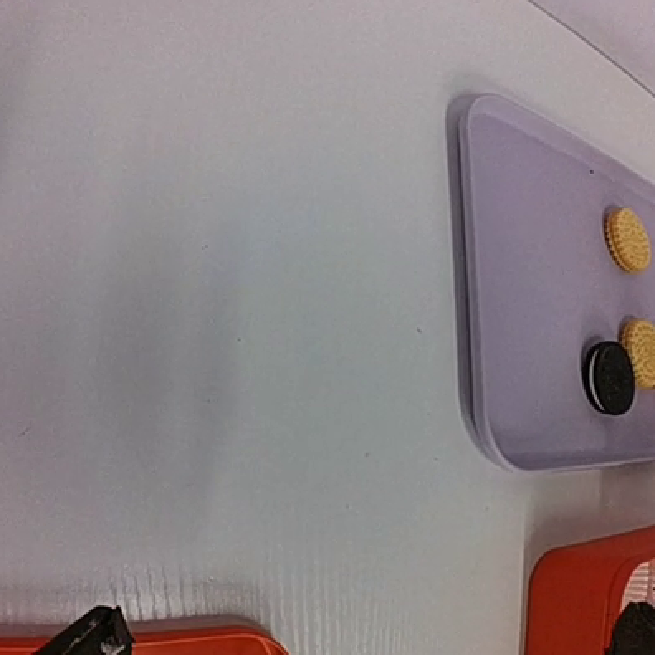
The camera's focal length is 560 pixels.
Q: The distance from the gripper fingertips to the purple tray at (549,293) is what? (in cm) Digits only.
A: 26.8
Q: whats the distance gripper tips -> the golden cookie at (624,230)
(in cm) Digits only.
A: 35.8
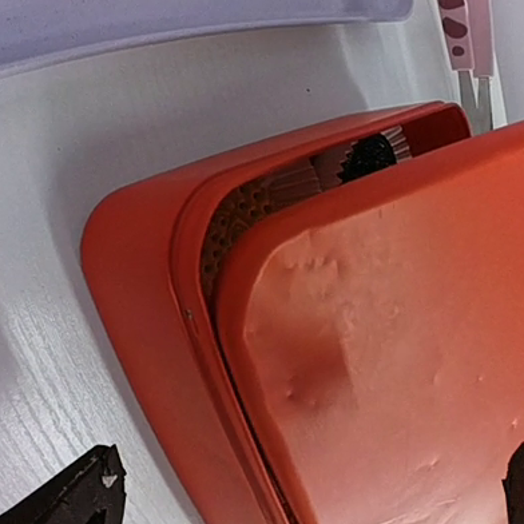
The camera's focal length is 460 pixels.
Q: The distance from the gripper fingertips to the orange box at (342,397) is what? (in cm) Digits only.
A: 2.2
